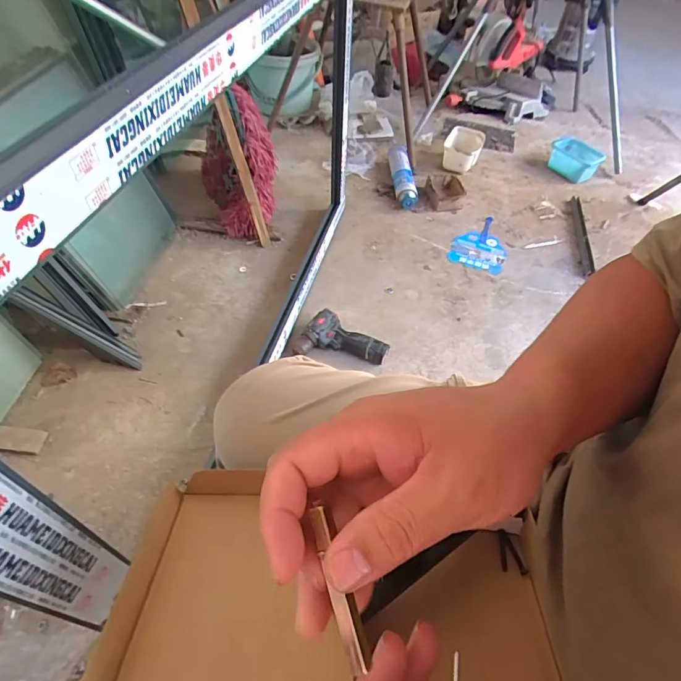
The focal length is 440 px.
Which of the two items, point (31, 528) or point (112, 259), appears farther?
point (112, 259)

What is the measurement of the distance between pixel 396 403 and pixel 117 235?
140.8 centimetres

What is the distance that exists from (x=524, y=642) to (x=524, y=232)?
1380mm

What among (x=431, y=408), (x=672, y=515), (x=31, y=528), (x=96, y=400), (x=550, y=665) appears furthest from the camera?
(x=96, y=400)

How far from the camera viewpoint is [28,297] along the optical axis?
35.84 inches

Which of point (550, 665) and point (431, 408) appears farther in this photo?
point (550, 665)

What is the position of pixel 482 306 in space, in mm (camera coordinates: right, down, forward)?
(394, -94, 1225)

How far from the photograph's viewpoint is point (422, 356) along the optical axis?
43.15 inches

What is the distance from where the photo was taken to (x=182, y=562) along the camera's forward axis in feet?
1.061

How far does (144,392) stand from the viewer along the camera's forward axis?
1.008 metres

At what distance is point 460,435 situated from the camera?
0.201 m

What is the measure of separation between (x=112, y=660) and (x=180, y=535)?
8.5 centimetres

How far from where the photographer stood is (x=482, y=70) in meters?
2.216

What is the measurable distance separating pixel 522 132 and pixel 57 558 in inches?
91.05

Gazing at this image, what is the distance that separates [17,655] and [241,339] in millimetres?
698

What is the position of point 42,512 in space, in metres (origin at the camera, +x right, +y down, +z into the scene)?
(-0.260, 0.150, 0.385)

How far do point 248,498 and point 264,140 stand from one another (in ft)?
3.899

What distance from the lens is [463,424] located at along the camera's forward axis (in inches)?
8.11

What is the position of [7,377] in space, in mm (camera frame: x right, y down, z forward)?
(-723, 81, 958)

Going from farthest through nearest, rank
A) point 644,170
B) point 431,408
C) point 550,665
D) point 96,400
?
1. point 644,170
2. point 96,400
3. point 550,665
4. point 431,408

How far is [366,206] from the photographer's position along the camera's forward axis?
153.9 centimetres

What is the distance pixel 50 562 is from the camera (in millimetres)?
409

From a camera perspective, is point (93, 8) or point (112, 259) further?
point (112, 259)
